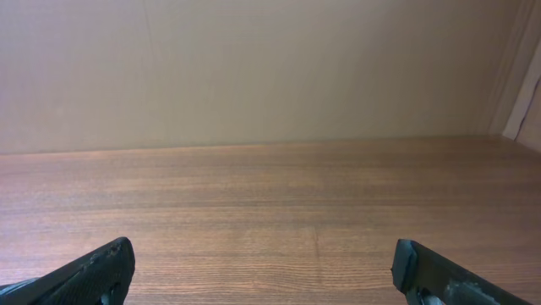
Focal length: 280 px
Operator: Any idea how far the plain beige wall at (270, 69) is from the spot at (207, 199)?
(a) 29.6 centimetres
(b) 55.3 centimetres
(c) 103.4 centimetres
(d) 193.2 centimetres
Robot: a
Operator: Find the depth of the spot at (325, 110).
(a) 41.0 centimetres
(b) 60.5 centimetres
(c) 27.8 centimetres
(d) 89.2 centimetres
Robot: b
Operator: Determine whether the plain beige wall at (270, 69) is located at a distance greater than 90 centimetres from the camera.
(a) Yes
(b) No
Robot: b
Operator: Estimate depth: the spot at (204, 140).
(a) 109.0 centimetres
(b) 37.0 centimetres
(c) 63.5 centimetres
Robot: c
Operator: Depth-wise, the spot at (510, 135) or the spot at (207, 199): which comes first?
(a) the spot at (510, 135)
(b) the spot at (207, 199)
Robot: b
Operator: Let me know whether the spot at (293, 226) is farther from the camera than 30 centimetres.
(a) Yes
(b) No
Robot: a
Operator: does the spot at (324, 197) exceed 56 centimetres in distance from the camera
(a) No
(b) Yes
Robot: a
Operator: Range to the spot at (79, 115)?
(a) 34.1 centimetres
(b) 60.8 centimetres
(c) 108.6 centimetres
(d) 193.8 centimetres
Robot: b
